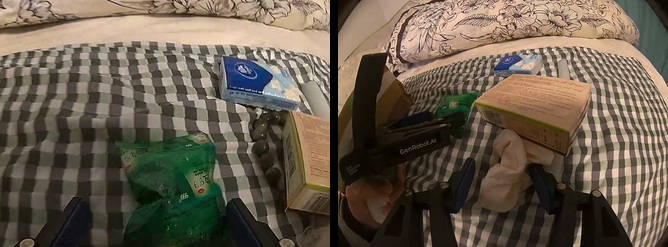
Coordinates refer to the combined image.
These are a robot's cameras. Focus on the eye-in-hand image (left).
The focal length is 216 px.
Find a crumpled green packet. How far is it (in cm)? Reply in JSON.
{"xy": [172, 194], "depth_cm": 10.6}
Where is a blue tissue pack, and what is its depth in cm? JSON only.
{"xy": [258, 83], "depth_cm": 16.4}
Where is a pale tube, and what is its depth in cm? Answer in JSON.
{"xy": [318, 100], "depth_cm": 18.2}
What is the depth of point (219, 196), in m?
0.113
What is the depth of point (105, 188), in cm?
12.5
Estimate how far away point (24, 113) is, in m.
0.146
